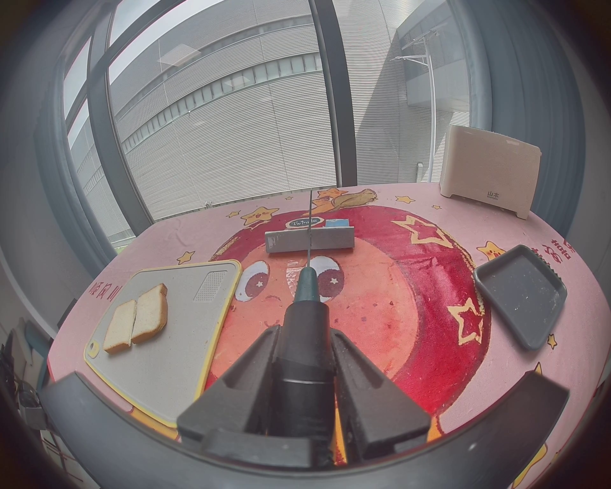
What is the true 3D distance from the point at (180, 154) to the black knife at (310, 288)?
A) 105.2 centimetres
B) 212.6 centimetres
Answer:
A) 105.2 centimetres
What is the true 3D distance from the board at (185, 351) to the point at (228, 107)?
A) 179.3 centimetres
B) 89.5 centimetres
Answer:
B) 89.5 centimetres
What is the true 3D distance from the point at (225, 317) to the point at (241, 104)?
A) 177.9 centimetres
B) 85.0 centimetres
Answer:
B) 85.0 centimetres
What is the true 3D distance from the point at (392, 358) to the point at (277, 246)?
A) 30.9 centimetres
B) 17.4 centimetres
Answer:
B) 17.4 centimetres
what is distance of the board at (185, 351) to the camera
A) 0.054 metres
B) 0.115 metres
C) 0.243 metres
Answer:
B) 0.115 metres
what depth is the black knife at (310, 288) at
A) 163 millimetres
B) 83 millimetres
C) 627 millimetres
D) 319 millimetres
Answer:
B) 83 millimetres
